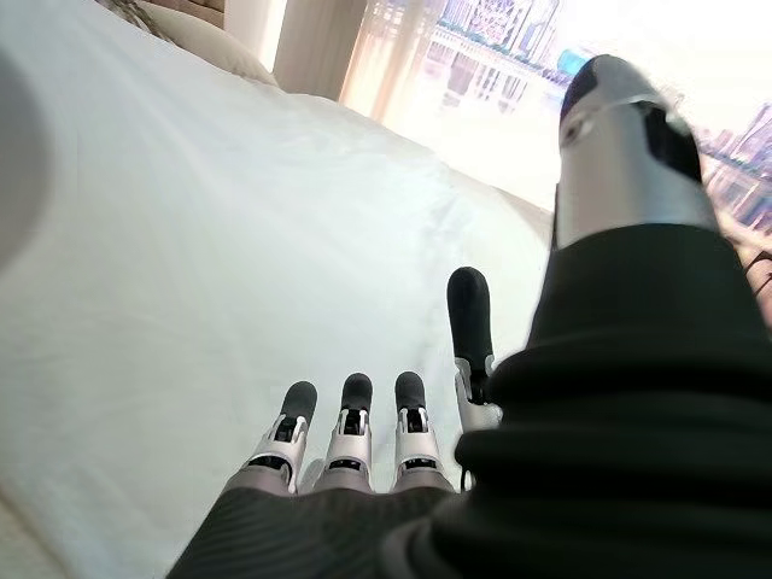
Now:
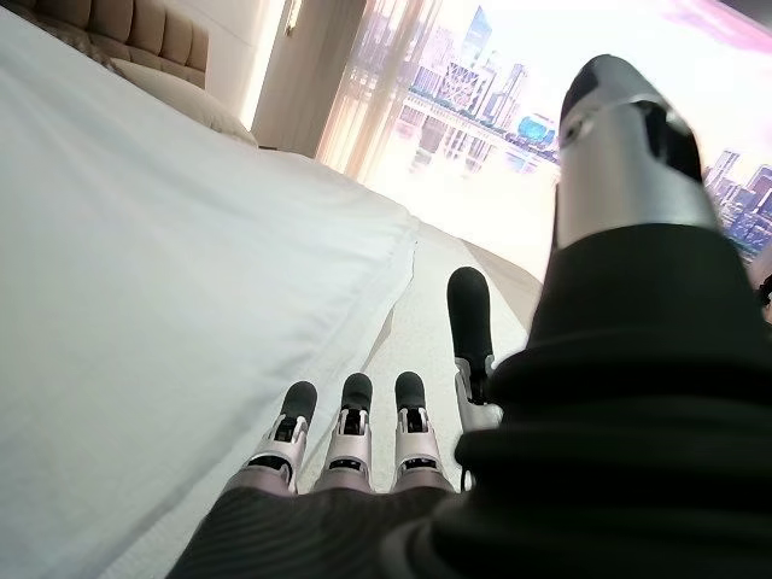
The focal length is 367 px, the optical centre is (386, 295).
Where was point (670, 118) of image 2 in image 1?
on the gripper
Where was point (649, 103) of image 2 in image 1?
on the gripper
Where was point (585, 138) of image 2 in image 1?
on the gripper
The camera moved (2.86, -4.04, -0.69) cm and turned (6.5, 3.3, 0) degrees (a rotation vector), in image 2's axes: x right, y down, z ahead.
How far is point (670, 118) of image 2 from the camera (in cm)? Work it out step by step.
In image 1: it moves with the camera, so can't triangulate
Depth ≈ 6.1 cm
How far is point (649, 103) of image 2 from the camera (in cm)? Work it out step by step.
In image 1: it moves with the camera, so can't triangulate
Depth ≈ 6.2 cm
